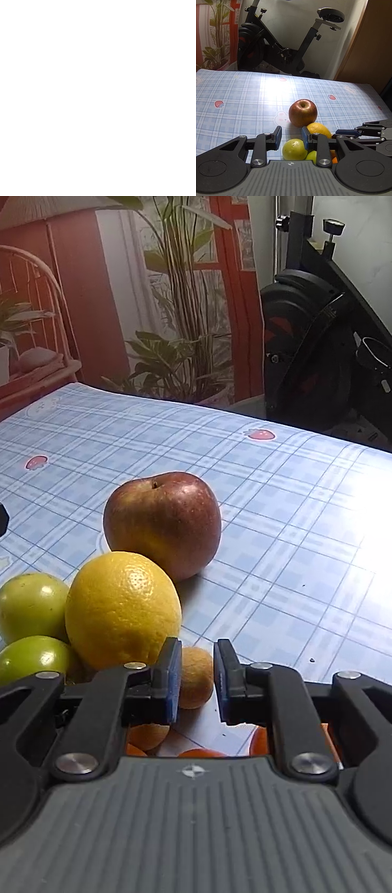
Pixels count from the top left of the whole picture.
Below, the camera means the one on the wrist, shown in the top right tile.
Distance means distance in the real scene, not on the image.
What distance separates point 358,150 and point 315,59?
1249 mm

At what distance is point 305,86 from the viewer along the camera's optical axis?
388mm

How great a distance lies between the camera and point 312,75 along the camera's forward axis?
1.220m

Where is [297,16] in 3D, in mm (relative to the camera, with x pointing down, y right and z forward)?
(-832, 37, 937)

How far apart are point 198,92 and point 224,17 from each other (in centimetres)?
68.6

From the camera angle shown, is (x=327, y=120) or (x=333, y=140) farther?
(x=327, y=120)

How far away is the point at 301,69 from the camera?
3.340ft

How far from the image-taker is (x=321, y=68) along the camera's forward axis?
1253 millimetres

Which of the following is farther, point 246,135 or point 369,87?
point 369,87

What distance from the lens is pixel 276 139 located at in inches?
4.12

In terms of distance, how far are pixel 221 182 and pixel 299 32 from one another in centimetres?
125.7

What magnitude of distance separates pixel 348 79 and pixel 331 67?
0.368m

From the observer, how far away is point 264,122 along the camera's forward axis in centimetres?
25.2

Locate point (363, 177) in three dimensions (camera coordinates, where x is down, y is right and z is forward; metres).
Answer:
(0.041, 0.037, 0.039)

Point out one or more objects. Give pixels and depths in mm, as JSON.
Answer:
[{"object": "green fruit", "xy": [294, 149], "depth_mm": 180}, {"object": "wooden door", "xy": [376, 45], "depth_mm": 415}, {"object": "apple", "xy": [303, 113], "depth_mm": 226}, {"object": "blue plaid cloth", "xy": [241, 105], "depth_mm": 269}, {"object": "exercise bike", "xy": [278, 45], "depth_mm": 768}]

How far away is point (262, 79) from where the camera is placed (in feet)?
1.204

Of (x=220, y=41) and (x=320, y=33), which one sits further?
(x=320, y=33)

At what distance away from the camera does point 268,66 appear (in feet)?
3.811
